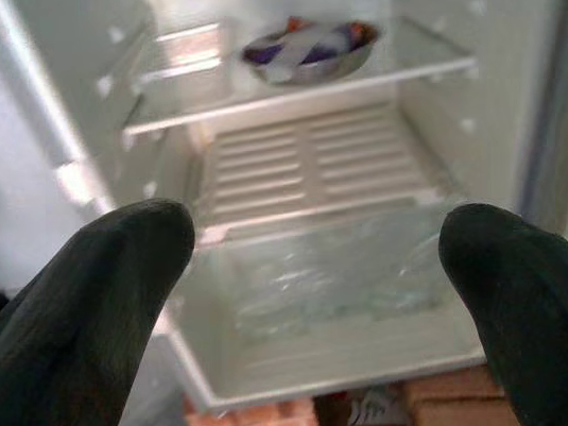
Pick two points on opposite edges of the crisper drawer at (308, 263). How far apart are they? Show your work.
True size ≈ 40.6 cm
Edges: (283, 123), (331, 390)
Size in the image = sqrt((331 - 283)^2 + (390 - 123)^2) = 271 px
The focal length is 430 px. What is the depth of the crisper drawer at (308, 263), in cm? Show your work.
Distance from the camera = focal length * true size / size in the image = 430 * 40.6 / 271 = 64.4 cm
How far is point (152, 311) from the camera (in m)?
0.09
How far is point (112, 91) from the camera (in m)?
0.43
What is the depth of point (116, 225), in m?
0.07
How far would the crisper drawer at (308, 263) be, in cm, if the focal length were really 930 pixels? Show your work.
Distance from the camera = focal length * true size / size in the image = 930 * 40.6 / 271 = 139.3 cm
